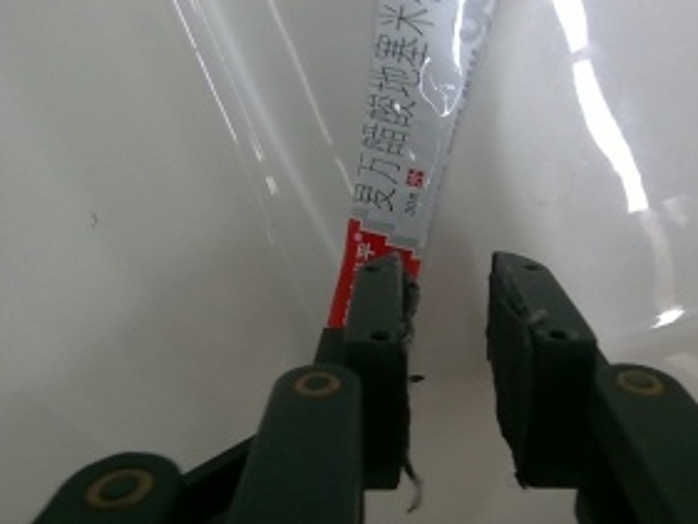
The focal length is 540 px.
### What is the distance between the surface at (505, 140) and the surface at (53, 249), measured point to point? Reply in plain English.
Around 5.2 inches.

### Depth to the surface at (180, 376), please. Reply in plain English.
About 6.8 inches from the camera.

### How far into the scene is the surface at (262, 264), counting from the camera? Reply in plain English.
Estimated at 6.1 inches.

### Find the real distance, not the image one, between the surface at (262, 264) and the surface at (661, 78). Reply in plain English.
The distance is about 4.5 inches.

### Give me the range from the camera to the surface at (276, 423). Reply in plain English.
Estimated at 2.6 inches.

